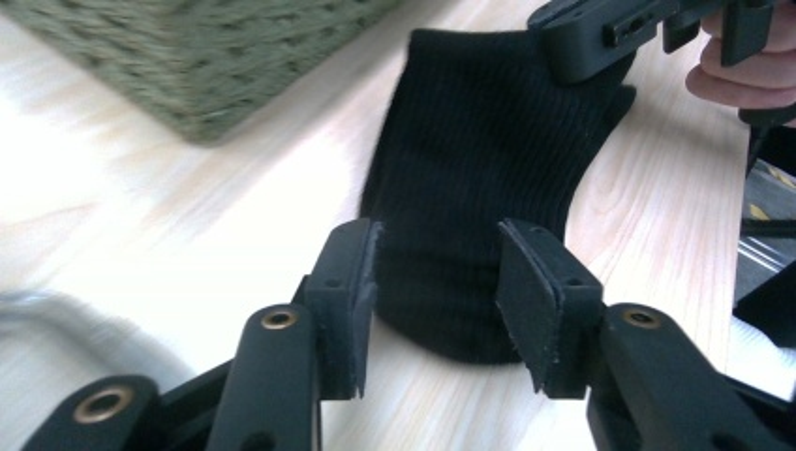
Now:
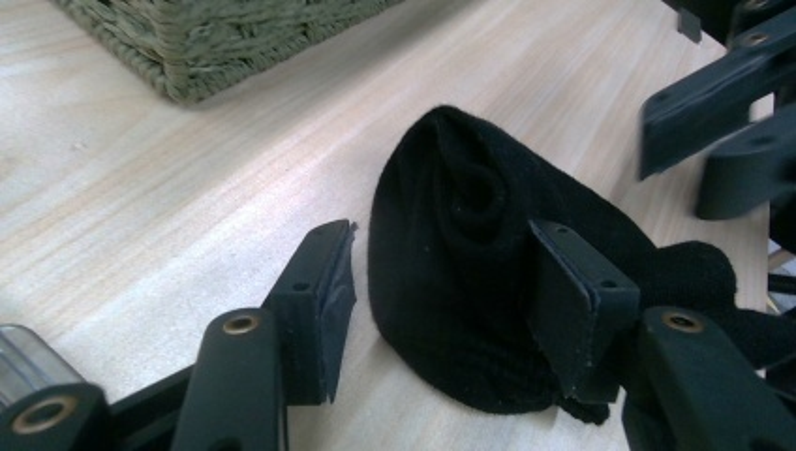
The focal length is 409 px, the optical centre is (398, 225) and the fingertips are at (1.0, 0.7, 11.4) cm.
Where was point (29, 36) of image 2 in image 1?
[84, 109]
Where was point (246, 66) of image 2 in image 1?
[249, 105]
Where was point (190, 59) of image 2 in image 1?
[205, 108]
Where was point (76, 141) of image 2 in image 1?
[129, 185]
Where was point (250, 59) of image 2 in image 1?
[251, 99]
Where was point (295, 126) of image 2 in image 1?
[295, 147]
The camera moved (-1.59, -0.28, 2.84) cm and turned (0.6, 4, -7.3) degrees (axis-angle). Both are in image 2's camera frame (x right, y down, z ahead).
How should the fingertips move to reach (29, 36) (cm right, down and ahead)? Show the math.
Same point in image 1: (84, 109)
Lens distortion: small, but the point shifts too little to triangulate reliably
Depth ~ 12.6 cm
Right of the camera ~ -11.5 cm
Down from the camera ~ -5.9 cm
From the fingertips = (right, down, depth) - fingertips = (-11.5, -5.9, 12.6) - (1.0, 0.7, 11.4) = (-12.5, -6.6, 1.2) cm
Would closing now pinch that exact spot? no
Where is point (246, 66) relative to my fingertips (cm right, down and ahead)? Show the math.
Same point in image 1: (249, 105)
Lens distortion: small
Corrected for the turn = (249, 105) rotated by (-0.6, -4, 7.3) degrees = (233, 86)
Parallax in y = 86 - 66 = 20 px
Pixels from centre = 86 - 225 = -139 px
Depth = (focal length * move down - pixels from centre * move ahead) / parallax = (409 * (-0.28) - (-139) * 2.84) / 20 = (-114.52 - (-394.76)) / 20 = 280.24 / 20 = 14.0 cm
Right of the camera = (x - centre x) * depth / focal length = (246 - 398) * 14.0 / 409 = -5.2 cm
Down from the camera = (y - centre y) * depth / focal length = (66 - 225) * 14.0 / 409 = -5.4 cm
From the fingertips = (right, down, depth) - fingertips = (-5.2, -5.4, 14.0) - (1.0, 0.7, 11.4) = (-6.2, -6.1, 2.6) cm
Would closing now pinch that exact spot? no
